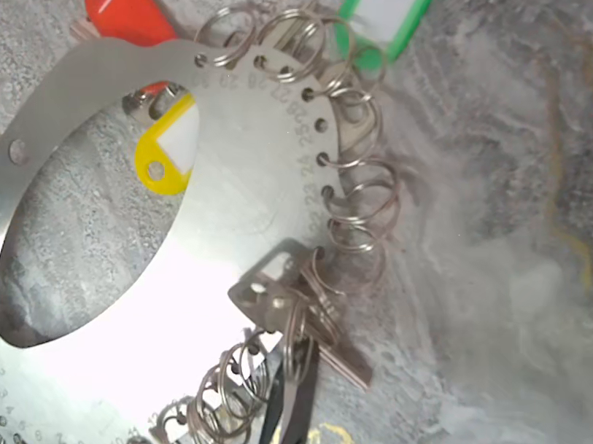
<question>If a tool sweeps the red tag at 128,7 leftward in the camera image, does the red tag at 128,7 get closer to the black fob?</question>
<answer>No.</answer>
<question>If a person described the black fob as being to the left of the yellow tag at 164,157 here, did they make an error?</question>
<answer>Yes.</answer>
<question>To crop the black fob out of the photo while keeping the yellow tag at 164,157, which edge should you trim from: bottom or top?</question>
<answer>Bottom.</answer>
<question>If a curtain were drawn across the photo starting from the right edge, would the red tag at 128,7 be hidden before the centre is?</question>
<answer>No.</answer>
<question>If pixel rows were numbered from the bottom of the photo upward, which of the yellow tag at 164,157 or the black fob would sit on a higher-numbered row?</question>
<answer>The yellow tag.</answer>
